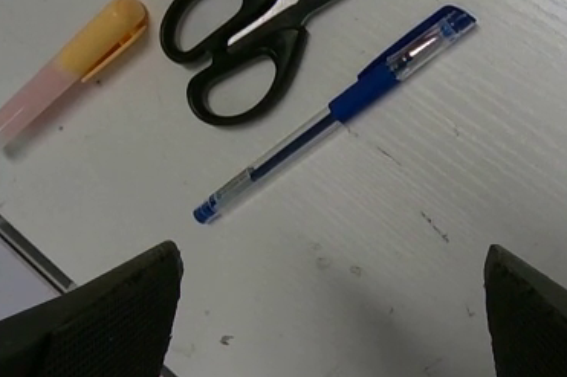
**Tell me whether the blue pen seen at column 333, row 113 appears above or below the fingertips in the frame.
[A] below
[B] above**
B

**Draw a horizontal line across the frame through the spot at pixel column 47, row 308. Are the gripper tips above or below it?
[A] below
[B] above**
B

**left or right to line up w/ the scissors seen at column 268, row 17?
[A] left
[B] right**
A

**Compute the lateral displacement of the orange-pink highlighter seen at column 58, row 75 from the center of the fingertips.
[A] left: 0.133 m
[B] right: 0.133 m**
A

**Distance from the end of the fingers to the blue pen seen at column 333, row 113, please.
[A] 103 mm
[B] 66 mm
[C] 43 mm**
A

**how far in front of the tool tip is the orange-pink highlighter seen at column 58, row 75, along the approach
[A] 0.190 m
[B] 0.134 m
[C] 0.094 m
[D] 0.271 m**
B

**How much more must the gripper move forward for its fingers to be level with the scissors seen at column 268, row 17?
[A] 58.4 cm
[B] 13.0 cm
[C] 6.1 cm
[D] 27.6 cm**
B

